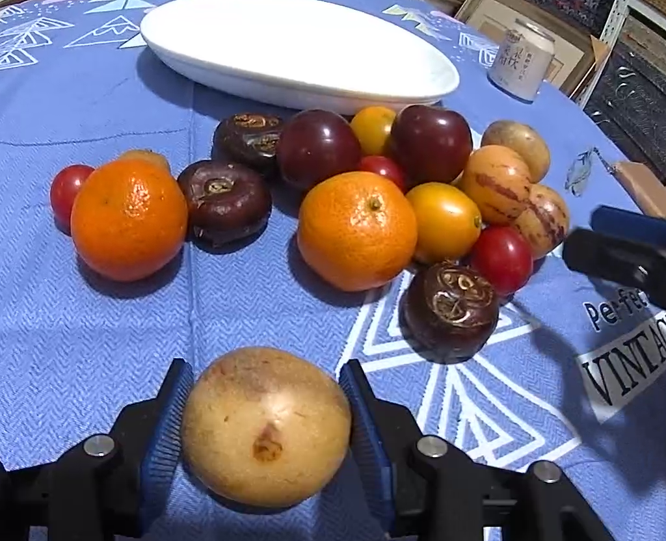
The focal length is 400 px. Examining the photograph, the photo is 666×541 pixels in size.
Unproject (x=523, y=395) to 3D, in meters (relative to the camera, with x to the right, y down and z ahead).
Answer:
(0.084, 0.052, 0.153)

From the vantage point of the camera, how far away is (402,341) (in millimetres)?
158

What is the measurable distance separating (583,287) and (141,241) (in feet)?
0.784

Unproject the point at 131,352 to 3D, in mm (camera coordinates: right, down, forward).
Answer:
(-69, 29, 124)

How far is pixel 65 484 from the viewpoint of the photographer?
0.175 feet

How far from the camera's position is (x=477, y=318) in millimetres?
146

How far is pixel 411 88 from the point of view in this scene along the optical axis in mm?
303

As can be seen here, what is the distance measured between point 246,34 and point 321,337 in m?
0.307

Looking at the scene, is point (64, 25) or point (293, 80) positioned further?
point (64, 25)

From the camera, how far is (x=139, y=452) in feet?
0.228

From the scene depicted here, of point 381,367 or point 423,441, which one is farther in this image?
point 381,367

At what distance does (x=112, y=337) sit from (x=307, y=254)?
7.8 centimetres

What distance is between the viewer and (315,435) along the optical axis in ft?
0.293

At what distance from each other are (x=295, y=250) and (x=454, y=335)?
0.076m

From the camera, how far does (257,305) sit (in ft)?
0.495

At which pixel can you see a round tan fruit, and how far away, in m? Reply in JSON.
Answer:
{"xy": [266, 426], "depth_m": 0.086}

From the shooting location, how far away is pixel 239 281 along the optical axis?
6.12 inches

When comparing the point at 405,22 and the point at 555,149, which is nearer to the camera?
the point at 555,149
